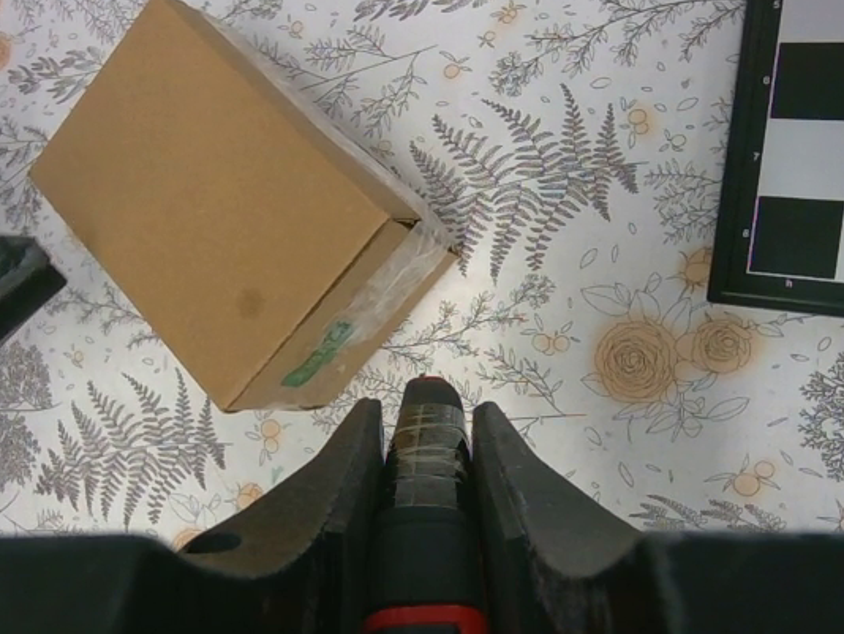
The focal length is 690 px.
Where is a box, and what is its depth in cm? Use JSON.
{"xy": [271, 249], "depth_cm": 30.1}
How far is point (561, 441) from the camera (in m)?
0.35
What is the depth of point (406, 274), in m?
0.34
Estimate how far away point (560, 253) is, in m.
0.36
